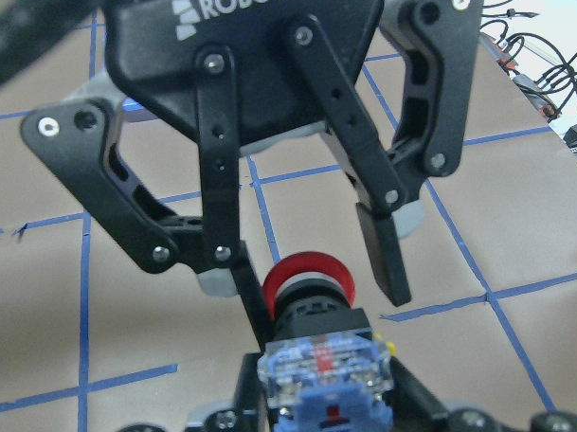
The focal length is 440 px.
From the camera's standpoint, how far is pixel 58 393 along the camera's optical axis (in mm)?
469

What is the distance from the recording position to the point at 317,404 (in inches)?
4.74

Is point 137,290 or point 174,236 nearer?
point 174,236

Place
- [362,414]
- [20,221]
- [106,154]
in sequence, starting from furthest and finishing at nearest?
[20,221] → [106,154] → [362,414]

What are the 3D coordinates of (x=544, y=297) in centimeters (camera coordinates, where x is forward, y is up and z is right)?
(52.4, -9.7, 30.6)

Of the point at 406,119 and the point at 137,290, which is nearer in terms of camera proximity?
the point at 406,119

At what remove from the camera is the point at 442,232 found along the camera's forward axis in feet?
1.903

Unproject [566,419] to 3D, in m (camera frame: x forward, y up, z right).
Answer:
(0.100, -0.047, 0.064)

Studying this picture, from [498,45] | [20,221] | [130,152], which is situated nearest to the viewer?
[20,221]

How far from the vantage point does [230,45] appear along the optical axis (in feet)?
0.424

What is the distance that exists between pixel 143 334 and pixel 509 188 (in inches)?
20.60

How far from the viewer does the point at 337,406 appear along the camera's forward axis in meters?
0.124

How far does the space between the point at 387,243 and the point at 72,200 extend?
57.3cm

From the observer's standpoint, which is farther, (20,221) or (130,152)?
(130,152)

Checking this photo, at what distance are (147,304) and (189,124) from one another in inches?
17.17

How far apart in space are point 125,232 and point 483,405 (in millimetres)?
444

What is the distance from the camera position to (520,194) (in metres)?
0.614

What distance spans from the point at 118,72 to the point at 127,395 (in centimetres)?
42.8

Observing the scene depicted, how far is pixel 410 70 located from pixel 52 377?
1.639 ft

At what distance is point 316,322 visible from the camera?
0.481 ft

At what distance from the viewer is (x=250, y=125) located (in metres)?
0.140

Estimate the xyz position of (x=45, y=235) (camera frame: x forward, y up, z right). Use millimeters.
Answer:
(589, -26, -325)

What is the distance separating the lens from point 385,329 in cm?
50.4
